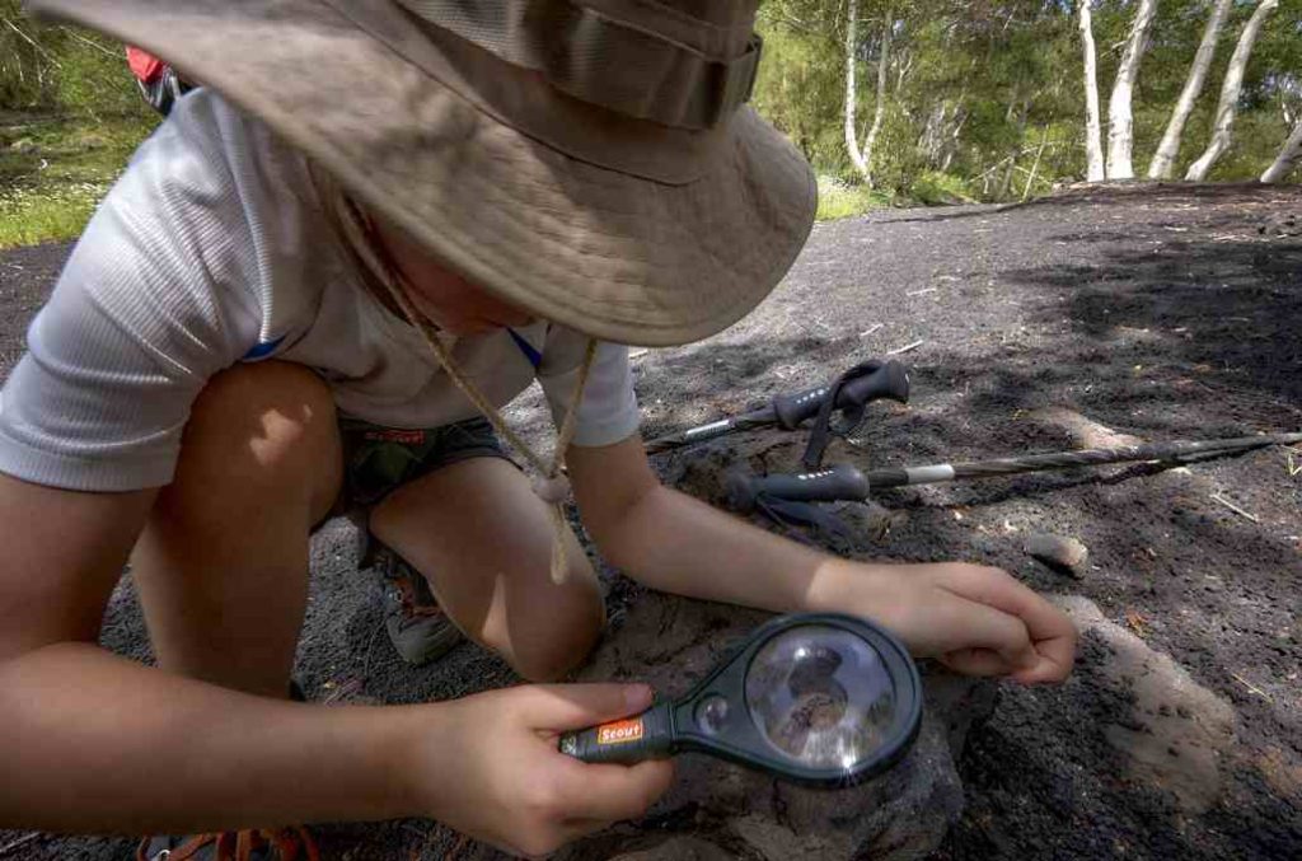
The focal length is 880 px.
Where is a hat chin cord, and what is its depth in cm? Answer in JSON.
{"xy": [398, 288], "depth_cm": 42.8}
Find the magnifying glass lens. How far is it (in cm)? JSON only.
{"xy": [820, 696], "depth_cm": 43.5}
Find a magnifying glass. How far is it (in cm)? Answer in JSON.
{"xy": [783, 705], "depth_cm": 43.3}
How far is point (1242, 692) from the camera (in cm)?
60.8
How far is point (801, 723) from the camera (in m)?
0.425
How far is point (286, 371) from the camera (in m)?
0.498
